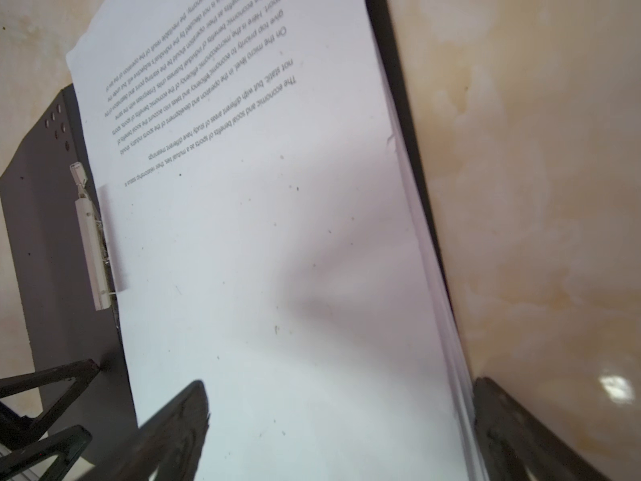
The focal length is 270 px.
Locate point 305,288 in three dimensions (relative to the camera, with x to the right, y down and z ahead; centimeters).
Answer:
(-0.6, 2.0, 12.0)

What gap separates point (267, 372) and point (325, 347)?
3.9 centimetres

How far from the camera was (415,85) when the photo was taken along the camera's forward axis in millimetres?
92

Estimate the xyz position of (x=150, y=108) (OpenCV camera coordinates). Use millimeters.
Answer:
(-100, -73, 168)

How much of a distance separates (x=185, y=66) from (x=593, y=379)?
21.0 cm

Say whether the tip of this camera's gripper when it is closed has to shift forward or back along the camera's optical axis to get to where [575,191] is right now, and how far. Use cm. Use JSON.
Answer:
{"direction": "back", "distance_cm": 2.1}

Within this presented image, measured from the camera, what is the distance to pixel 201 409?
9.3cm

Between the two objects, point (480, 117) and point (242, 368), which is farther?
point (242, 368)

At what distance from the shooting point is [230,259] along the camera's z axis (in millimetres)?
144

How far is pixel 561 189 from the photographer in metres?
0.075

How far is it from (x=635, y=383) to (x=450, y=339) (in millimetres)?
49

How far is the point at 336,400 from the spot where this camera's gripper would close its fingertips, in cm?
2.7

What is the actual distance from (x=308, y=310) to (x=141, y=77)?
16.4cm

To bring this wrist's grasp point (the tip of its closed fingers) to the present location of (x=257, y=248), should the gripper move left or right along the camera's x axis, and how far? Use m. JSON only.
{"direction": "left", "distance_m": 0.036}

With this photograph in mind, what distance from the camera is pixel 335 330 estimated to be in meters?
0.114

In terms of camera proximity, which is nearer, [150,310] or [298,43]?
[298,43]

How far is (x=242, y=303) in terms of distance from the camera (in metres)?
0.142

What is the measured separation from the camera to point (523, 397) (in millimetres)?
84

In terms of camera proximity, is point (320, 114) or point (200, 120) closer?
point (320, 114)

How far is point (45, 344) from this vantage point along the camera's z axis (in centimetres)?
31.7

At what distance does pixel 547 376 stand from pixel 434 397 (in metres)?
0.036

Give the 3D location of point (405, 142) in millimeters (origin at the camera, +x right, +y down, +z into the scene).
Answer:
(31, -33, 96)

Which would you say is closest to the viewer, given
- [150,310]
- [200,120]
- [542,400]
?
[542,400]

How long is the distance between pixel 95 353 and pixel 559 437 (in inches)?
12.45

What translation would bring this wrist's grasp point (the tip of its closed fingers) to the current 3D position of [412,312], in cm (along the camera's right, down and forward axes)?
(2.7, -2.6, 0.1)

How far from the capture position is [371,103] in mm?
96

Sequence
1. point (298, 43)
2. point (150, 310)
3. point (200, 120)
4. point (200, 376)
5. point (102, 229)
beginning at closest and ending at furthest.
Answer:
point (298, 43) → point (200, 120) → point (200, 376) → point (150, 310) → point (102, 229)
